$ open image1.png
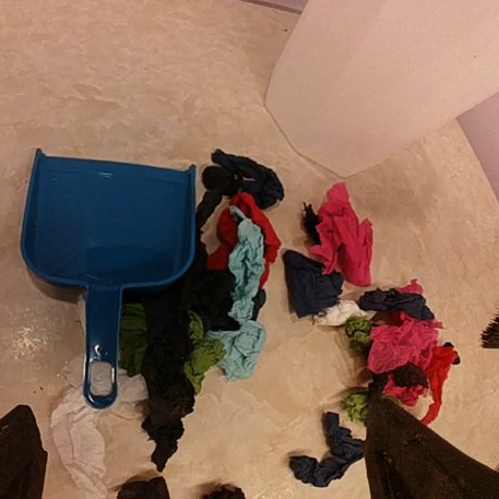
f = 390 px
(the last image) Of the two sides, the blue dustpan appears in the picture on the left.
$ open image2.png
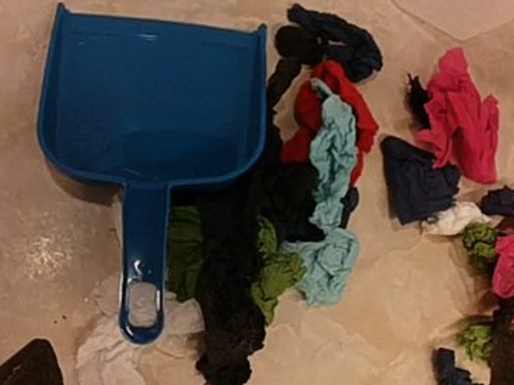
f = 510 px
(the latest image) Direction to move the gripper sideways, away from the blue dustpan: right.
